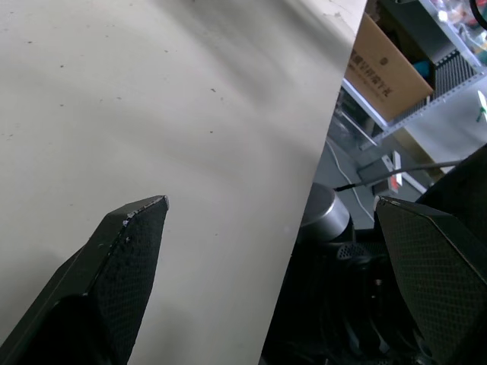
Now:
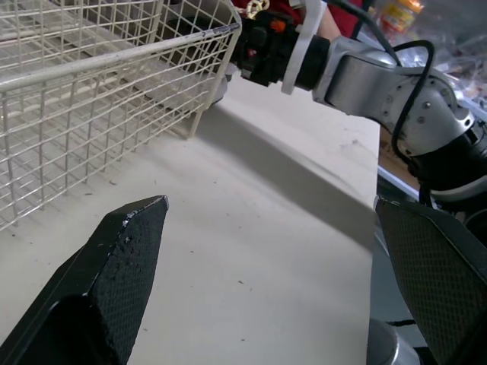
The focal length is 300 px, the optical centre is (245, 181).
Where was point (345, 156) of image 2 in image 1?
[324, 23]
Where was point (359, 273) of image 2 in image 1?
[318, 117]
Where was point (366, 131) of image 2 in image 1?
[350, 9]
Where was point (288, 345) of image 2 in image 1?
[248, 145]
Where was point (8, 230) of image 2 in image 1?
out of view
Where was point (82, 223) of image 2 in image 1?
out of view
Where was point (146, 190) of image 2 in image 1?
out of view
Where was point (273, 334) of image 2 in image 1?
[235, 133]
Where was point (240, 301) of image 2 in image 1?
[208, 101]
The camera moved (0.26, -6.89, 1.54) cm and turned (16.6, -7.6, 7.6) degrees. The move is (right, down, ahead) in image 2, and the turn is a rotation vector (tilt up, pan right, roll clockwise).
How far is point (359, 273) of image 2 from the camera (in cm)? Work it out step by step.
Match in image 1: (318, 117)
Lens distortion: small
Corrected for the turn = (318, 117) rotated by (-16.6, 7.6, -7.6) degrees = (356, 192)
Shift in y = 192 - 273 = -81 px
Pixels from centre = 192 - 181 = 11 px
Depth = (focal length · move down - pixels from centre · move ahead) / shift = (300 · (-6.89) - 11 · 1.54) / (-81) = (-2067 - 16.94) / (-81) = -2083.94 / (-81) = 25.7 cm
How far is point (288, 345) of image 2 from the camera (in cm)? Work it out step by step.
Match in image 1: (248, 145)
Lens distortion: small
Corrected for the turn = (248, 145) rotated by (-16.6, 7.6, -7.6) degrees = (289, 230)
Shift in y = 230 - 345 = -115 px
Pixels from centre = 230 - 181 = 49 px
Depth = (focal length · move down - pixels from centre · move ahead) / shift = (300 · (-6.89) - 49 · 1.54) / (-115) = (-2067 - 75.46) / (-115) = -2142.46 / (-115) = 18.6 cm
